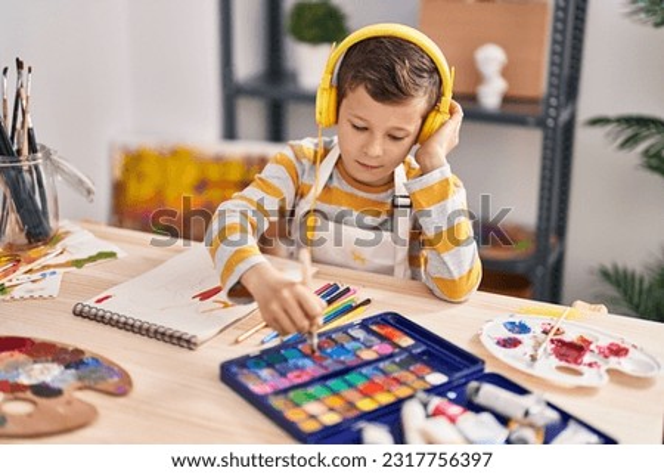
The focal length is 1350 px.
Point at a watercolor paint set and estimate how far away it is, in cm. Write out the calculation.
Pixel: (374, 381)
Opposite edges: (220, 375), (613, 440)
Size in the image = √((613 - 220)² + (440 - 375)²) = 398 px
Actual size ≈ 42.1 cm
Distance = focal length × actual size / size in the image = 1350 × 42.1 / 398 = 142.8 cm
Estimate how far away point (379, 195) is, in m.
1.804
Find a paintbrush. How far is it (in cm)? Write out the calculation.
Pixel: (309, 285)
Opposite edges: (304, 248), (315, 353)
Size in the image = √((315 - 304)² + (353 - 248)²) = 106 px
Actual size ≈ 11.0 cm
Distance = focal length × actual size / size in the image = 1350 × 11.0 / 106 = 140.1 cm
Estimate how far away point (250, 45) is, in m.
2.941
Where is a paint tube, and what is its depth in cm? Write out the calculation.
Pixel: (512, 403)
Opposite edges: (467, 389), (559, 420)
Size in the image = √((559 - 467)² + (420 - 389)²) = 97 px
Actual size ≈ 10.0 cm
Distance = focal length × actual size / size in the image = 1350 × 10.0 / 97 = 139.2 cm
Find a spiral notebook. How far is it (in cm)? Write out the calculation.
Pixel: (170, 303)
Opposite edges: (73, 312), (297, 270)
Size in the image = √((297 - 73)² + (312 - 270)²) = 228 px
Actual size ≈ 27.1 cm
Distance = focal length × actual size / size in the image = 1350 × 27.1 / 228 = 160.5 cm
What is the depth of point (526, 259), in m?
2.644
